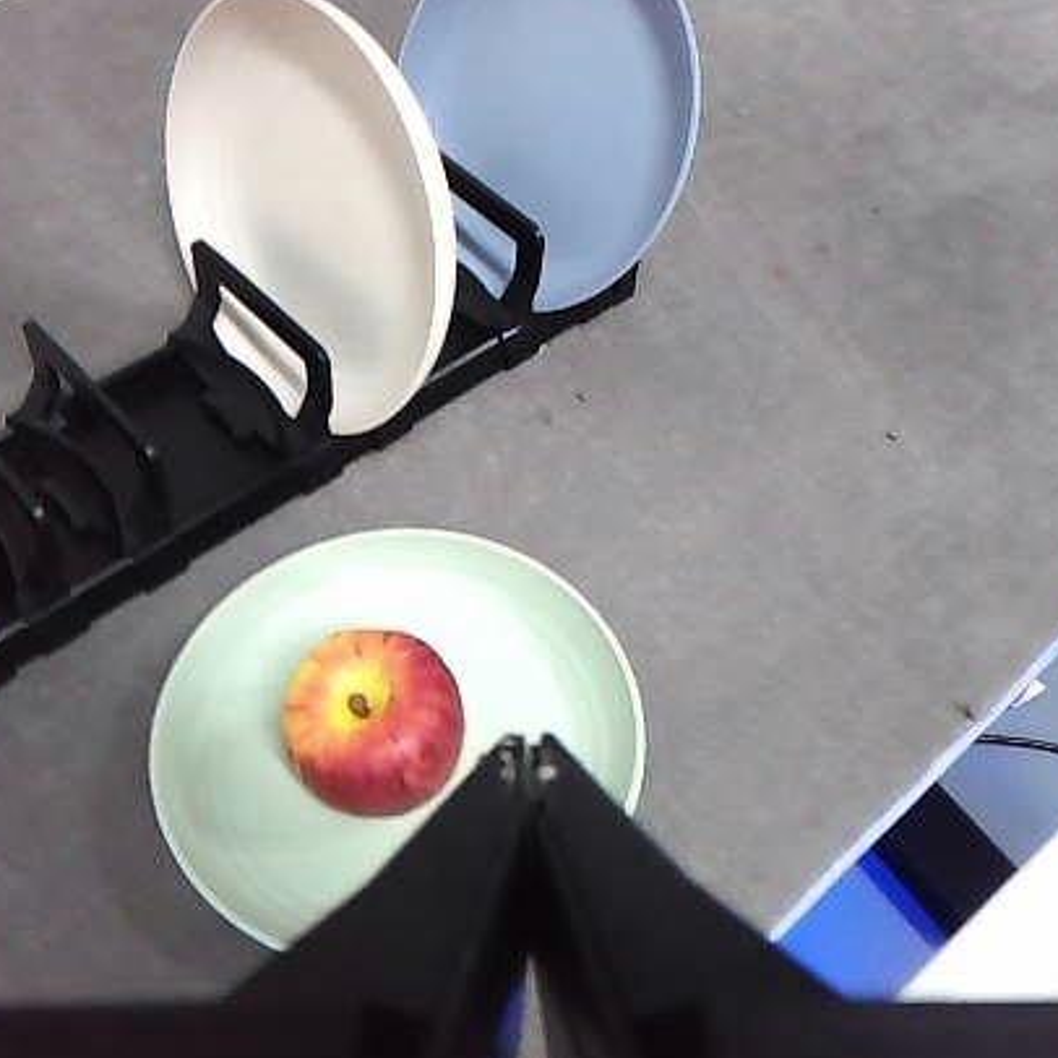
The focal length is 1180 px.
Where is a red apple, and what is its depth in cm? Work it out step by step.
Location: (371, 710)
Opposite edges: (372, 629), (372, 814)
Apparent span = 814 − 629 = 185 px
Physical span ≈ 7.2 cm
Distance = focal length × physical span ÷ apparent span = 1180 × 7.2 ÷ 185 = 45.9 cm
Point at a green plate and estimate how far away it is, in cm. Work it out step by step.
Location: (267, 853)
Opposite edges: (153, 802), (605, 625)
Apparent span = √((605 − 153)² + (802 − 625)²) = 485 px
Physical span ≈ 20.1 cm
Distance = focal length × physical span ÷ apparent span = 1180 × 20.1 ÷ 485 = 48.9 cm
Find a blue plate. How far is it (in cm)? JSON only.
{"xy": [551, 58], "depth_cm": 62.6}
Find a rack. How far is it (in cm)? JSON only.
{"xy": [19, 532], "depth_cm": 53.3}
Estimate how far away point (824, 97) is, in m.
0.80
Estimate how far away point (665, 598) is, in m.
0.56
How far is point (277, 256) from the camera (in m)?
0.59
